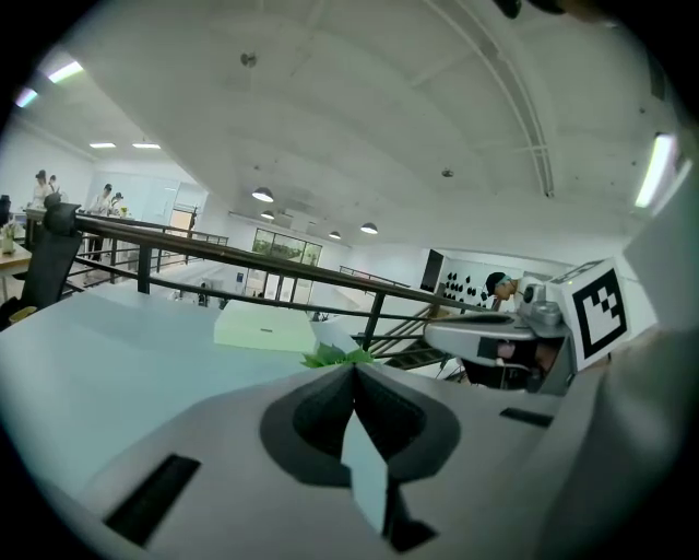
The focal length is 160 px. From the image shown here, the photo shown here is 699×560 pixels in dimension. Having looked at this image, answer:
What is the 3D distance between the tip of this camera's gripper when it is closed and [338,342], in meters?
0.59

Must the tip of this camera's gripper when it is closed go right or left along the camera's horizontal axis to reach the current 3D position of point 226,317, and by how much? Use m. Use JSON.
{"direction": "left", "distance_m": 0.404}

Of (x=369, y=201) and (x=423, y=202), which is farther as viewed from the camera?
(x=369, y=201)

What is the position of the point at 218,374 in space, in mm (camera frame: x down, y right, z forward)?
(219, -310, 301)

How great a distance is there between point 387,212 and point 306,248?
153.82 inches

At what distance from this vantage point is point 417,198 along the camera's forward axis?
13.785ft

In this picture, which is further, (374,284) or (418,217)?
(418,217)

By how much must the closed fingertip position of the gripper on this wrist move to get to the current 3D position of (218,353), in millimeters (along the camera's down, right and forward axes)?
(144, -369, 255)

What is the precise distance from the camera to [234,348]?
41.2cm

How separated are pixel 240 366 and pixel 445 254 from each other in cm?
599.9

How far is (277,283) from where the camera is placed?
805.5 centimetres

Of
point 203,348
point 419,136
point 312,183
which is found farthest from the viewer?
point 312,183

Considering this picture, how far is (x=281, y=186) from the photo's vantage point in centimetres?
511.5

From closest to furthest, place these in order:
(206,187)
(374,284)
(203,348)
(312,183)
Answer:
(203,348) < (374,284) < (206,187) < (312,183)

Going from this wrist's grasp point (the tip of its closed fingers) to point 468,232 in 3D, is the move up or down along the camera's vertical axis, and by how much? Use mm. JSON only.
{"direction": "up", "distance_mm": 1191}

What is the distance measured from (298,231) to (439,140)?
18.665ft

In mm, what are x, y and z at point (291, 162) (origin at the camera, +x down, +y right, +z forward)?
(-3283, -1595, 3786)

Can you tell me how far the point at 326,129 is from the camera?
8.391 ft

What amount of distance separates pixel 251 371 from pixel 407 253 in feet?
17.37

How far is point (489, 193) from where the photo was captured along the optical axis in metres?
2.77

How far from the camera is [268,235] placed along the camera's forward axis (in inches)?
260.75

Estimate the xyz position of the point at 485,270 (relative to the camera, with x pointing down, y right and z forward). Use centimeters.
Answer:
(-36.7, 418.7, 424.5)

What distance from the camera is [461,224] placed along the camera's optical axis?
3330mm

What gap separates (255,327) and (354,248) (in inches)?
285.38

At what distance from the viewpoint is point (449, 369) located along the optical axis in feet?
6.09

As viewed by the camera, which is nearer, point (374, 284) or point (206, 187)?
point (374, 284)

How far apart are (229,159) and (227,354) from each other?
18.676 feet
